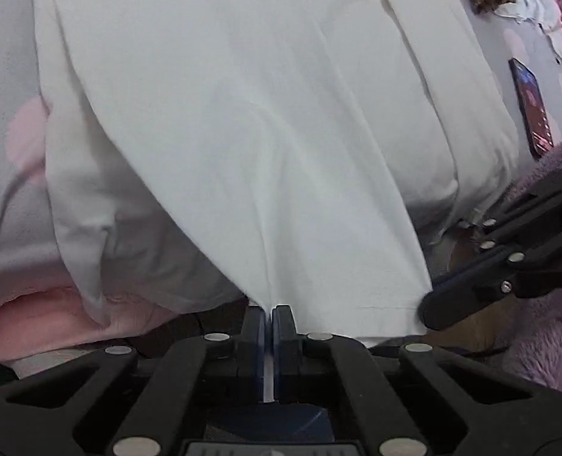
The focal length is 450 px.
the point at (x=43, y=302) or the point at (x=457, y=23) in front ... The point at (x=43, y=302).
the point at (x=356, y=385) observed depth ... 0.080 m.
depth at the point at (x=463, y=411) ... 0.067 m.
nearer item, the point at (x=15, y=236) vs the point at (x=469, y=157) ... The point at (x=15, y=236).
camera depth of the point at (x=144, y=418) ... 0.067 m.
